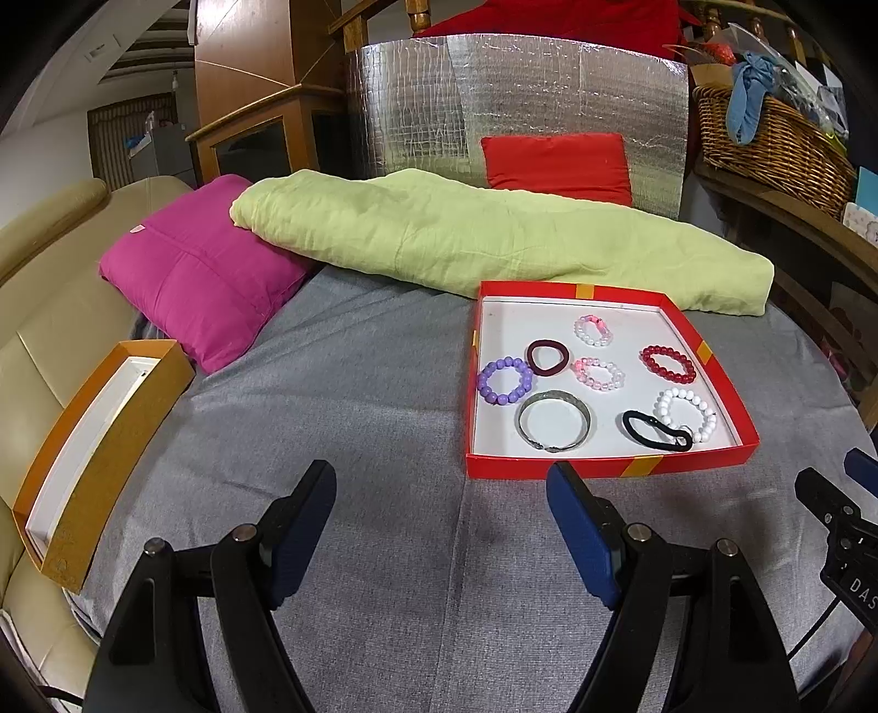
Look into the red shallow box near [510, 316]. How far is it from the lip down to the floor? 23 mm
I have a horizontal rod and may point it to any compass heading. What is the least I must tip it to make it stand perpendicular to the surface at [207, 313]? 48 deg
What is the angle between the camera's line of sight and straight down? 52 deg
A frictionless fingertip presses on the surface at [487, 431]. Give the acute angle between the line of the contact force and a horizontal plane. 89 deg
